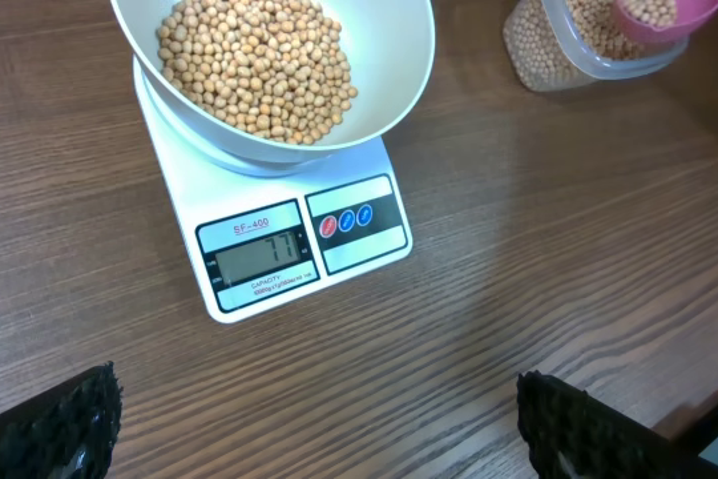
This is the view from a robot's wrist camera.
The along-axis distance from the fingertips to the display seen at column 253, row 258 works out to 0.165 m.
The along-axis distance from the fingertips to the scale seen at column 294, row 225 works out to 0.184 m.
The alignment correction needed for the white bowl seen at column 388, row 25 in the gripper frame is 0.036 m to the right and 0.074 m up.
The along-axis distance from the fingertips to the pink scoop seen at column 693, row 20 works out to 0.280 m.
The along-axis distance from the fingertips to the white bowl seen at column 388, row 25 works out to 0.225 m.
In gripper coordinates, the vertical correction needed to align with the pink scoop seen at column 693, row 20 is 0.079 m up.
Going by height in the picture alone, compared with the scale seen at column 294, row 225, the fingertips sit lower.
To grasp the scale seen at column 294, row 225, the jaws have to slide left.
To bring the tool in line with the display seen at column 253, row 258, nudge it left.
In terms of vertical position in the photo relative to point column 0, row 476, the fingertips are further up.
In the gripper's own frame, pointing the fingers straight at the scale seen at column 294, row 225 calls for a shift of 0.023 m to the left and 0.042 m down.
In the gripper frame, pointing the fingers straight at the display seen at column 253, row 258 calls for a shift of 0.047 m to the left and 0.056 m down.
